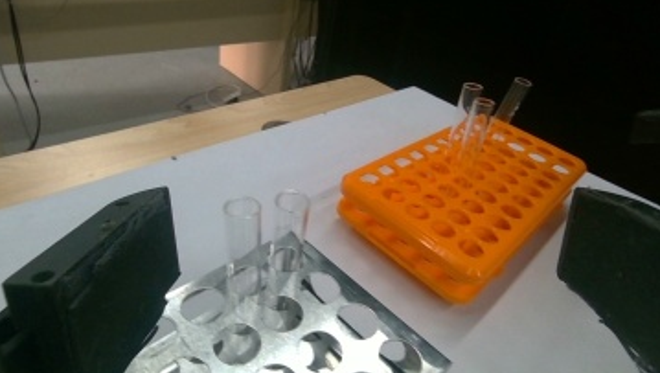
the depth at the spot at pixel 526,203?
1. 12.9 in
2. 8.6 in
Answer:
1.
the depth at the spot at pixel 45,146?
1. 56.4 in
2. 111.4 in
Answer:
1.
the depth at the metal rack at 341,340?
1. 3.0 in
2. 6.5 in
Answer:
2.
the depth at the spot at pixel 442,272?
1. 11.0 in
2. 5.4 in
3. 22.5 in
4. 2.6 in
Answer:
1.
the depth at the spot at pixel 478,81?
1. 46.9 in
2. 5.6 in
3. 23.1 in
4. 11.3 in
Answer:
1.
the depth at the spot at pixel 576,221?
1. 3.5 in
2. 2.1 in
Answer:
1.
